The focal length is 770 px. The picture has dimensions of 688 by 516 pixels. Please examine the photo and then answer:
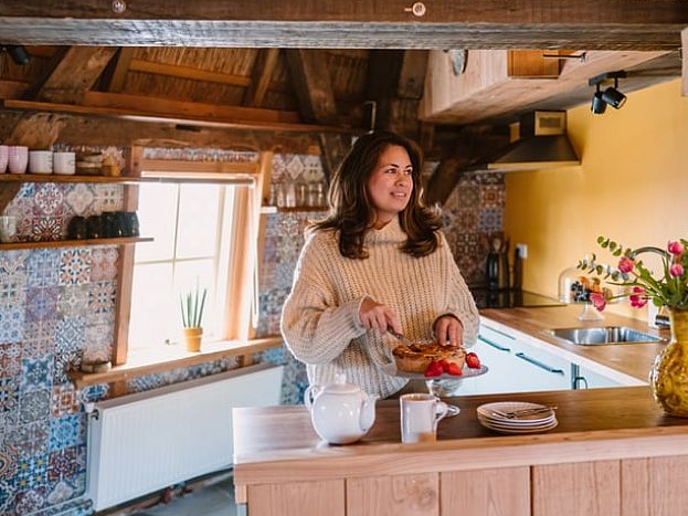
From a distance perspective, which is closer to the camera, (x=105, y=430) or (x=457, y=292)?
(x=457, y=292)

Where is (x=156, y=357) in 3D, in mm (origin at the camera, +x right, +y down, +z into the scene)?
(-1043, 553, 4302)

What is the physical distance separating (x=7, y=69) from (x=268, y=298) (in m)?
1.98

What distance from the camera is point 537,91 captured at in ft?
12.3

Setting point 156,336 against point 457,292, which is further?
point 156,336

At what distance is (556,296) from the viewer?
4.80 m

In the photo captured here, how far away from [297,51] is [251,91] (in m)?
0.37

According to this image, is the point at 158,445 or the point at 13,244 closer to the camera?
the point at 13,244

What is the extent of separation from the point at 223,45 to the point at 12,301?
1873 millimetres

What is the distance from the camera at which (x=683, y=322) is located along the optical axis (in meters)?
1.92

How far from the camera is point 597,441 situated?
1.69 meters

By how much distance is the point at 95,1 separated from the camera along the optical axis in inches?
87.2

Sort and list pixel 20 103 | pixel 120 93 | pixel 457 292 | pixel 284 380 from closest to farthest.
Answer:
pixel 457 292, pixel 20 103, pixel 120 93, pixel 284 380

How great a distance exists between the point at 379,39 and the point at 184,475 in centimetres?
283

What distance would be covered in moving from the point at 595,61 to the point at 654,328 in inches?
53.9

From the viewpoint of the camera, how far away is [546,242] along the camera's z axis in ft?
16.1

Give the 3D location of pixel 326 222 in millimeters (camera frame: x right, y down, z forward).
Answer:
(-54, -108, 2363)

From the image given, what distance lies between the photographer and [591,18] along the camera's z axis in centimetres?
225

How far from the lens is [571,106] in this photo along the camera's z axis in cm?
447

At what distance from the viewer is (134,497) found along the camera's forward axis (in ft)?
13.4

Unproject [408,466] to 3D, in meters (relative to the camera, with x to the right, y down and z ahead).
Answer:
(0.14, 0.44, 1.63)

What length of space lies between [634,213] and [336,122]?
1833mm

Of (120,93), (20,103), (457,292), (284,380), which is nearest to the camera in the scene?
(457,292)
